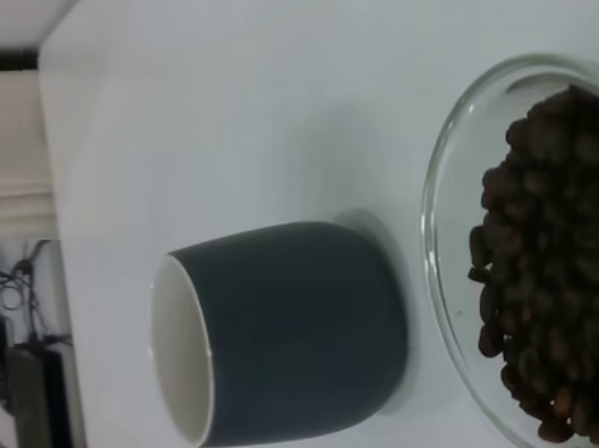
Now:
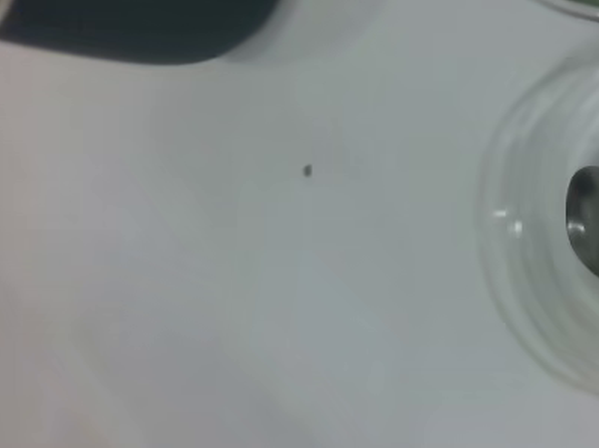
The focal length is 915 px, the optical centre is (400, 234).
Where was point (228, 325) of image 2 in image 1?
out of view
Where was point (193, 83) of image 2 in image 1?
[357, 431]
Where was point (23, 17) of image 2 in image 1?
[221, 436]
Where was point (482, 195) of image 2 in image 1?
out of view
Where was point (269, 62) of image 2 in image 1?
[409, 414]
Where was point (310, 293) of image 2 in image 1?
out of view
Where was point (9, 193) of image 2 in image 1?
out of view
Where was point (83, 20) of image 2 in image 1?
[263, 426]
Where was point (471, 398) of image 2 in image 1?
out of view
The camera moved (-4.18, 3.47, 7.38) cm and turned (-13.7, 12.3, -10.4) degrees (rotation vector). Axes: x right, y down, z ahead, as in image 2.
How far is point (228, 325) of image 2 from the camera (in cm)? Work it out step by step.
Match in image 1: out of view, so can't triangulate
Depth by eye ~ 36.4 cm
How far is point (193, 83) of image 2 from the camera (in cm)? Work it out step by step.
Match in image 1: (357, 431)
Lens distortion: small
Without the rotation = (357, 431) rotated by (13.7, -12.3, 10.4) degrees = (142, 183)
Shift in y = 183 - 83 = 100 px
Pixels from centre = 183 - 234 = -51 px
Depth = (focal length * move down - pixels from centre * move ahead) / shift = (915 * 3.47 - (-51) * 7.38) / 100 = (3175.05 - (-376.38)) / 100 = 3551.43 / 100 = 35.5 cm
